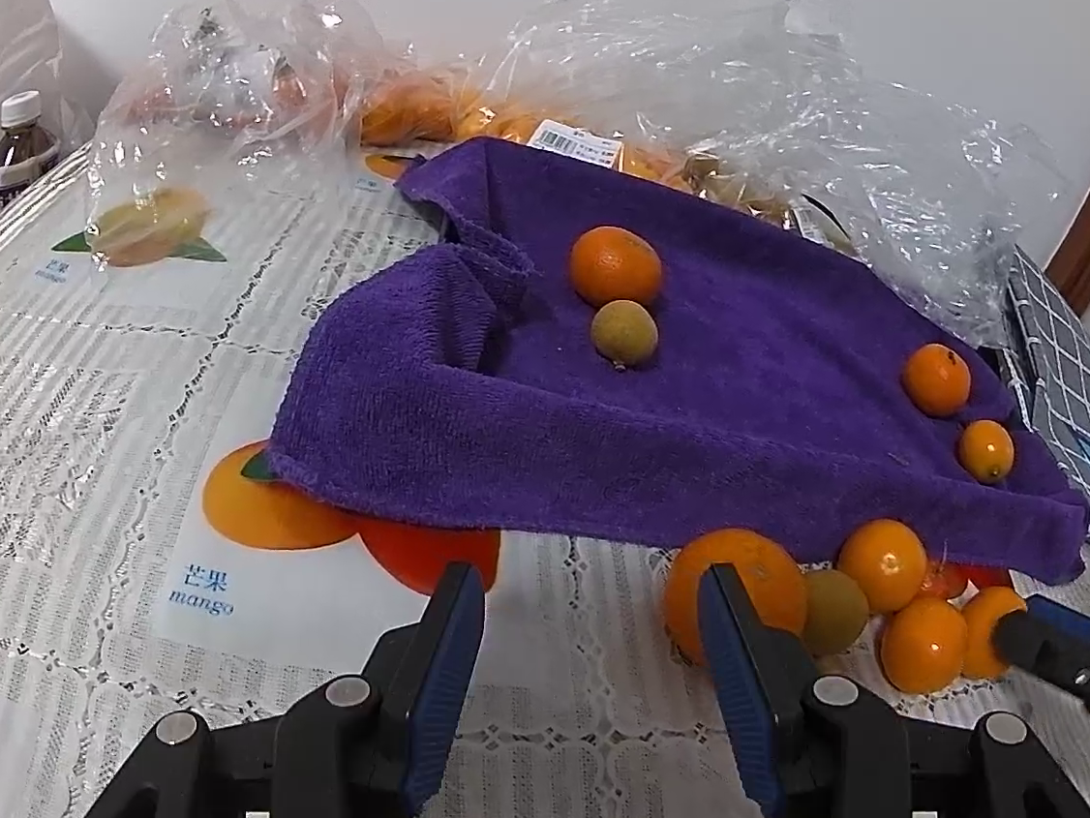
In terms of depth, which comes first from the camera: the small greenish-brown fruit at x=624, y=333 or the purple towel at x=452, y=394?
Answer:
the purple towel
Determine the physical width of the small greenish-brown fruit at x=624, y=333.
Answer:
2.7 cm
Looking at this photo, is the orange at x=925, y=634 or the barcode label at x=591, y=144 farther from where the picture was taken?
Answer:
the barcode label
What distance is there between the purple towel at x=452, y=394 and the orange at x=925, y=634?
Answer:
15.8 cm
